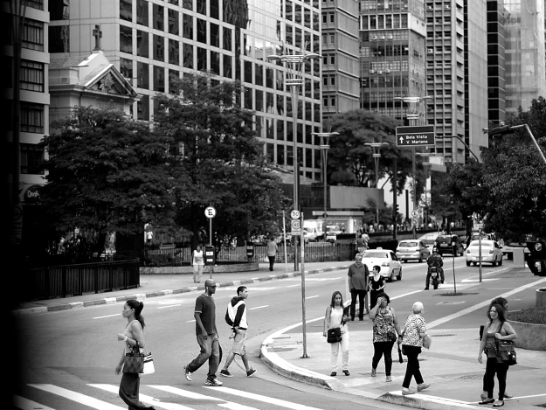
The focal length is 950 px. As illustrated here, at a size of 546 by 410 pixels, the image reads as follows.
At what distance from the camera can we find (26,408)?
46.0 feet

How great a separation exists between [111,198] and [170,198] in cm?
320

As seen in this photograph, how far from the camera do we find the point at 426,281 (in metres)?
40.6

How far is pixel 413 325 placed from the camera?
16004 millimetres

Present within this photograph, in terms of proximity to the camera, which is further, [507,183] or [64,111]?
[64,111]

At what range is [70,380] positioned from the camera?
17.1m

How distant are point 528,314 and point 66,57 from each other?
58.4 m

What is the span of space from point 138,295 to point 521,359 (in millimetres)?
20384

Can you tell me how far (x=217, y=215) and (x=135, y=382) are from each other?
39.6 metres

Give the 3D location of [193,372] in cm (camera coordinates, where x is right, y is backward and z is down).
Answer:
(-157, -1875, 331)

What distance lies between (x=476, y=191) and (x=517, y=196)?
365 cm

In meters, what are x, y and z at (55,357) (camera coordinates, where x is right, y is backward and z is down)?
(-4.62, -20.30, 3.23)

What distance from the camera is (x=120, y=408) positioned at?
14.5 meters

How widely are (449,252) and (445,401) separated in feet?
187

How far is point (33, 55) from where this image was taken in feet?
201

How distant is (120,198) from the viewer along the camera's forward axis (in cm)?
4692

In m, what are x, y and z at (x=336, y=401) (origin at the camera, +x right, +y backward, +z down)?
(1.07, -15.92, 3.30)

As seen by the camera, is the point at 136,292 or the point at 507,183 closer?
the point at 507,183

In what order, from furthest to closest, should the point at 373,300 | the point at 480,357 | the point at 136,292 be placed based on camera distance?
1. the point at 136,292
2. the point at 373,300
3. the point at 480,357

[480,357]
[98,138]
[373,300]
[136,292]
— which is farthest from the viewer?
[98,138]

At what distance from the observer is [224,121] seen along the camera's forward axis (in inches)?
2093

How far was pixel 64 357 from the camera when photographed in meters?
20.4

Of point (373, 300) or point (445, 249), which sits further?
point (445, 249)
